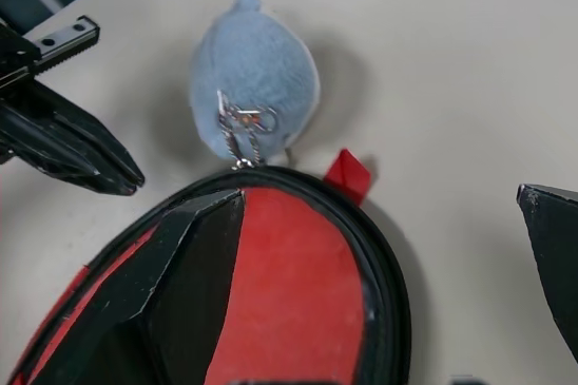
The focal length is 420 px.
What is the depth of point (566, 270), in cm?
8.1
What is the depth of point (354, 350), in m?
0.153
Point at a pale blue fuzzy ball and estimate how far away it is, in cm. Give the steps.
Pixel: (249, 57)
Endpoints: (199, 134), (295, 38)
Apparent size = √((295 - 199)² + (134 - 38)²) = 136 px
Real size ≈ 7.1 cm
Depth = focal length · real size / apparent size = 420 · 7.1 / 136 = 21.9 cm
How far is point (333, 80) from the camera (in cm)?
25.2
